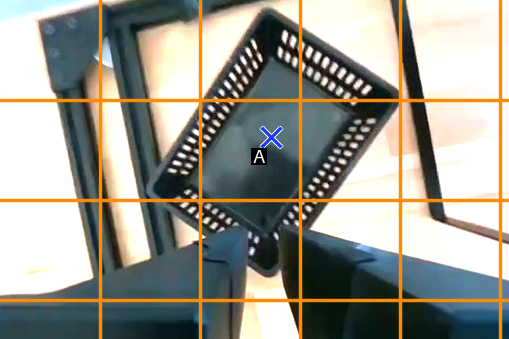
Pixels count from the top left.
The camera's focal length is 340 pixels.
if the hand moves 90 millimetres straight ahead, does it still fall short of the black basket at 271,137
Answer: yes
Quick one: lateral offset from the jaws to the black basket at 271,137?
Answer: 25 millimetres right.
